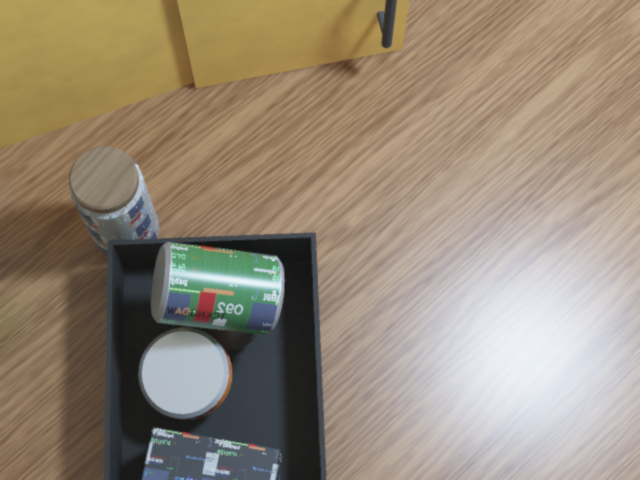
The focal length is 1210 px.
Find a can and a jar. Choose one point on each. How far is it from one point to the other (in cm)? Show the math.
Can: pixel (217, 288), depth ~ 108.1 cm
Jar: pixel (112, 197), depth ~ 110.1 cm
Offset across the image ~ 12.7 cm
Depth offset = 110.1 - 108.1 = 2.0 cm
Total distance = sqrt(offset across the image**2 + depth offset**2) = sqrt(12.7**2 + 2.0**2) = 12.9 cm
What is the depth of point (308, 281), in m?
1.23
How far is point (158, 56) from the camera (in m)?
1.22
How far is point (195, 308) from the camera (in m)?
1.08
